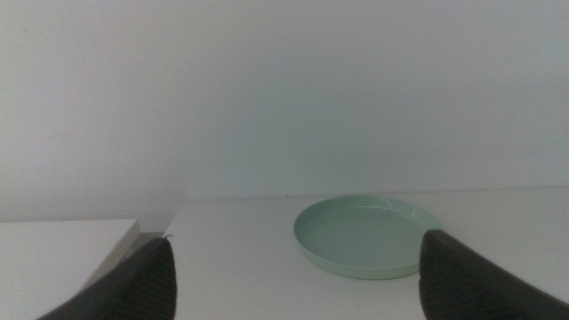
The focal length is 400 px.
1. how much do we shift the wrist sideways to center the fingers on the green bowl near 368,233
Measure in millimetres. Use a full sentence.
Laterally, the green bowl near 368,233 lies away from the gripper tips by 105 mm right.
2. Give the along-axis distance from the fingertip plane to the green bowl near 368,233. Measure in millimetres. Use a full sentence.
In the gripper's forward direction, the gap from the tips to the green bowl near 368,233 measures 348 mm.
